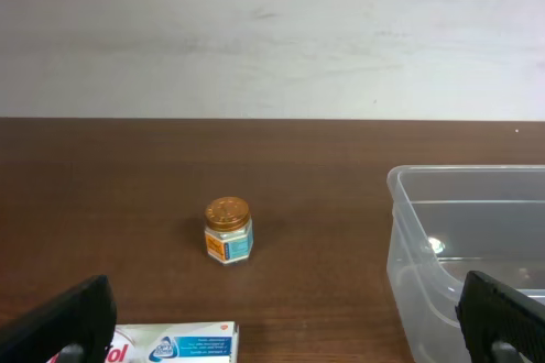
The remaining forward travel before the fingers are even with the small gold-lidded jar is 20 cm.
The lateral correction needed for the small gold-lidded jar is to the left.
